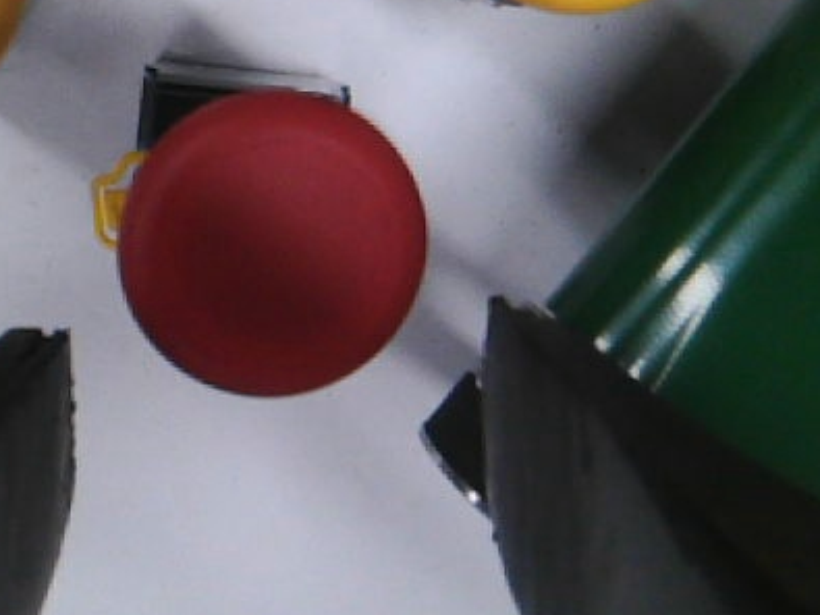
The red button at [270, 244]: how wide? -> 38 mm
